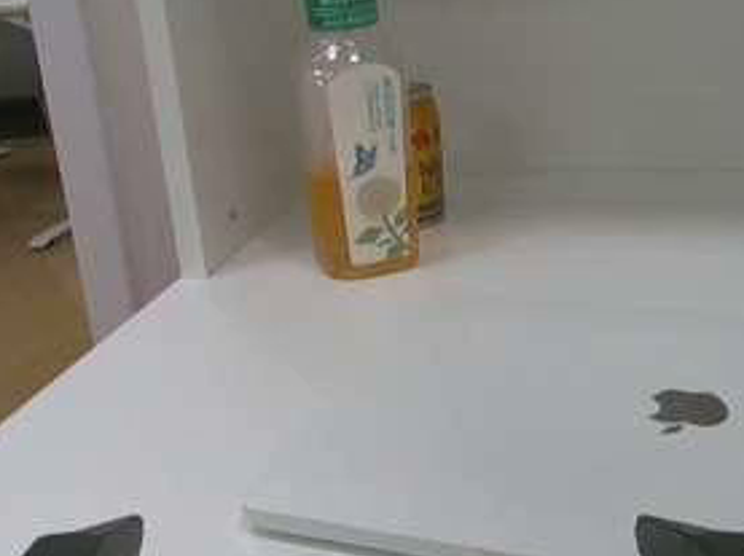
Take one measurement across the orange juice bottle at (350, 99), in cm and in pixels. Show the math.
Physical size ≈ 6.0 cm
Edge pixels: (301, 103), (405, 95)
Apparent size = √((405 − 301)² + (103 − 95)²) = 104 px
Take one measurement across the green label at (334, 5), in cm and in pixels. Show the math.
Physical size ≈ 3.8 cm
Edge pixels: (307, 8), (374, 1)
Apparent size = √((374 − 307)² + (8 − 1)²) = 67 px
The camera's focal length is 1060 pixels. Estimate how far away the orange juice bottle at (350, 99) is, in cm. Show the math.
Distance = focal length × physical size / apparent size = 1060 × 6.0 / 104 = 61.2 cm
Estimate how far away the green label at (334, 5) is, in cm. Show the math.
Distance = focal length × physical size / apparent size = 1060 × 3.8 / 67 = 60.1 cm
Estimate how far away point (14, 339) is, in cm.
259.3
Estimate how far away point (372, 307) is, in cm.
59.3
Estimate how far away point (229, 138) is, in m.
0.692
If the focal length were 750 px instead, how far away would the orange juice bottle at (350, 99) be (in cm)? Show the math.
Distance = focal length × physical size / apparent size = 750 × 6.0 / 104 = 43.3 cm
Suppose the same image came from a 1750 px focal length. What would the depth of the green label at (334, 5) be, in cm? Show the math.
Distance = focal length × physical size / apparent size = 1750 × 3.8 / 67 = 99.3 cm
